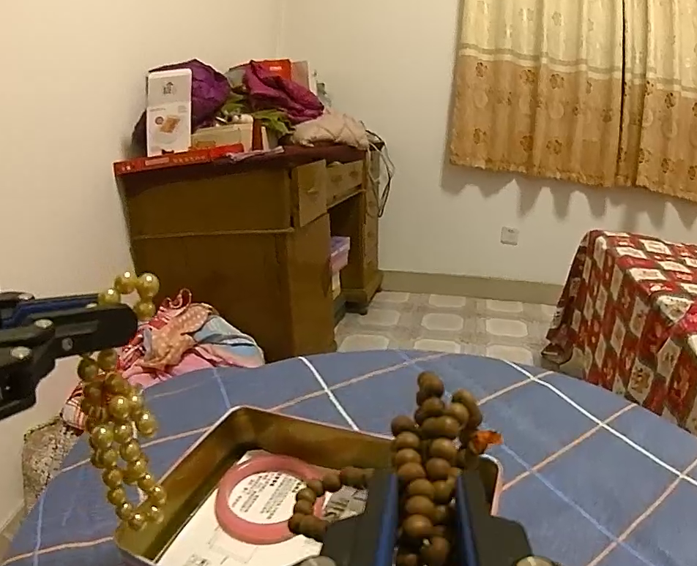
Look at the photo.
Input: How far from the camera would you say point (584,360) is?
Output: Estimated at 46.2 in.
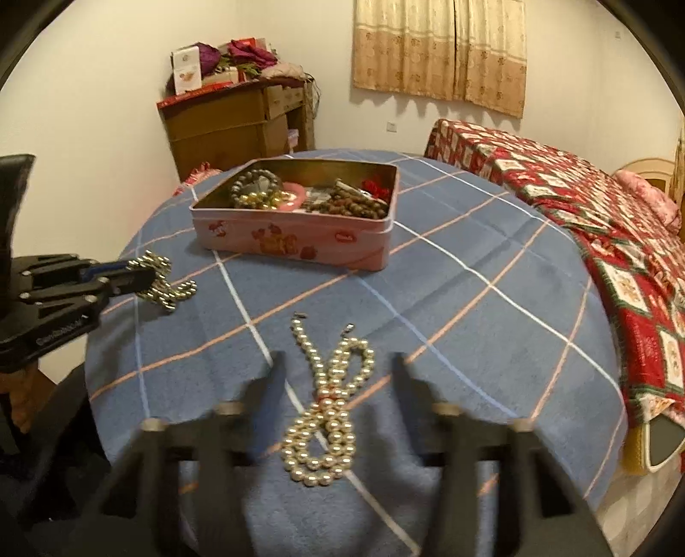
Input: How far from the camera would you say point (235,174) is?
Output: Estimated at 11.5 in.
